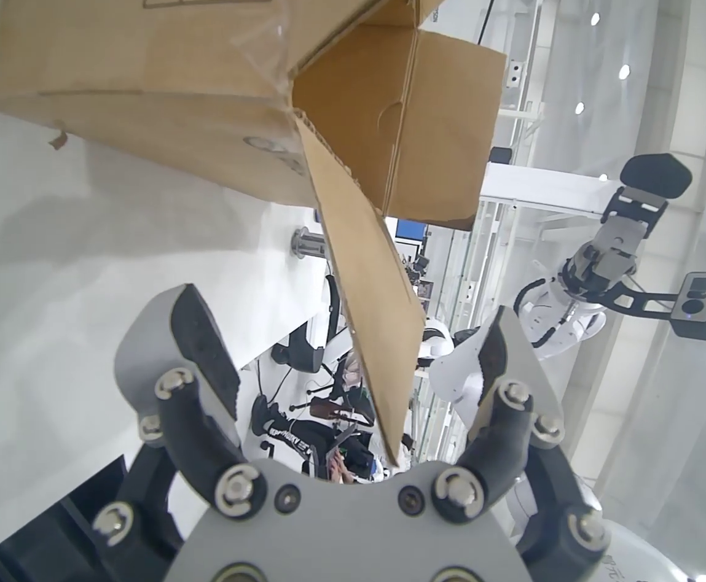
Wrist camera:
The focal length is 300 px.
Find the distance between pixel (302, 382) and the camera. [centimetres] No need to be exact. 313
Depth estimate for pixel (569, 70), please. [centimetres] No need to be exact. 427
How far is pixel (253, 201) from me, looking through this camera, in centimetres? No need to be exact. 37
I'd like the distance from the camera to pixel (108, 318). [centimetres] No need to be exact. 21
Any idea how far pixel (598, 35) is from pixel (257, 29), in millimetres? 6578
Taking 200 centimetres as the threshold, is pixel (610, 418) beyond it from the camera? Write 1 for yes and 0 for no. 1
